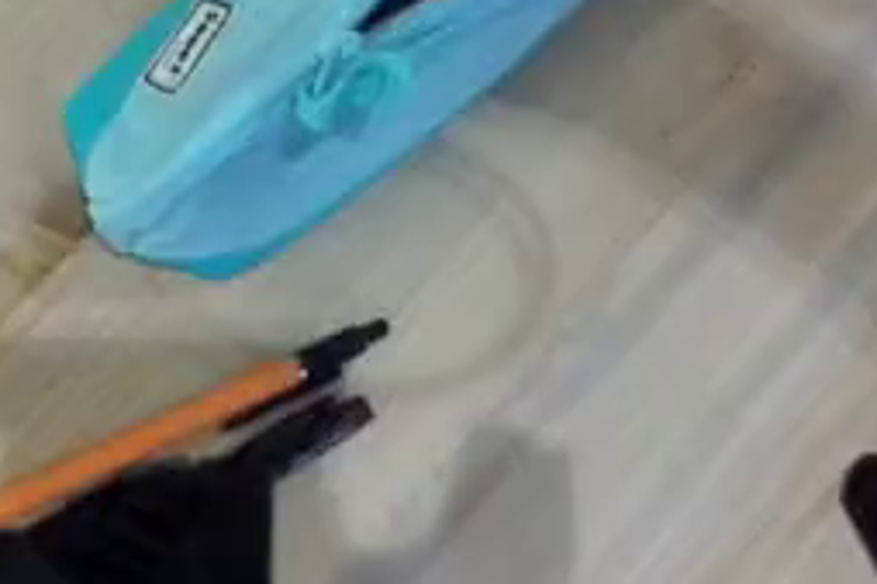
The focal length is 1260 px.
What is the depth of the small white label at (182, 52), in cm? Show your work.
True span ~ 3.2 cm
Endpoints: (157, 89), (218, 1)
Span in the image = sqrt((218 - 157)**2 + (89 - 1)**2) = 107 px
Distance from the camera = focal length * true span / span in the image = 1260 * 3.2 / 107 = 37.7 cm
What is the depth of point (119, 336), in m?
0.412
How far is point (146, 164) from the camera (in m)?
0.361
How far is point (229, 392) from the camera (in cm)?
41.0
